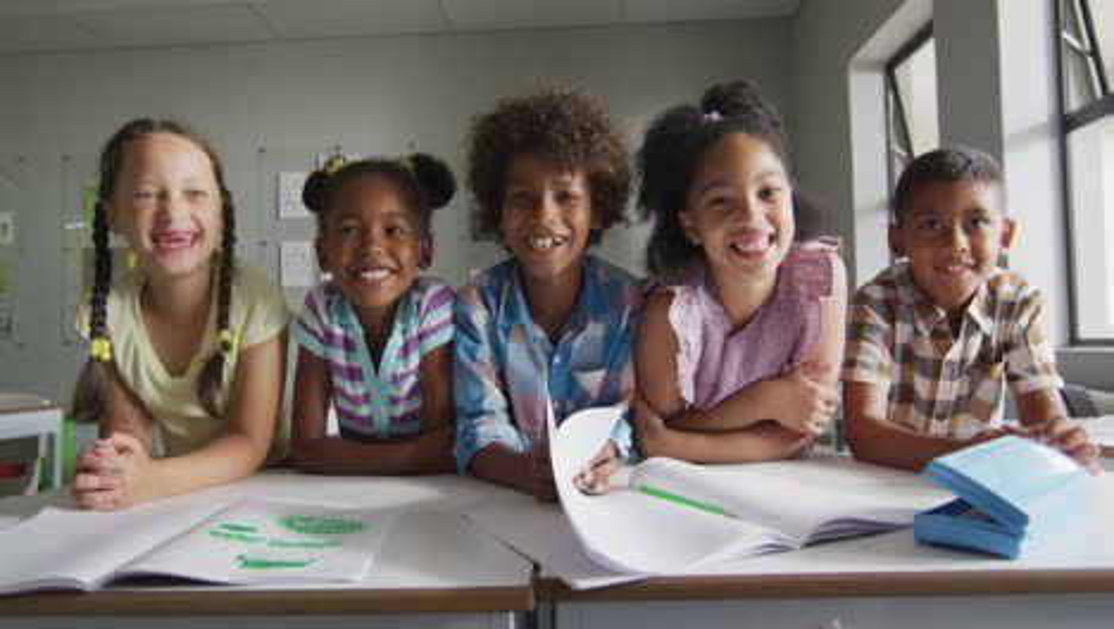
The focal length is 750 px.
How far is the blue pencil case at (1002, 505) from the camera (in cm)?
63.1
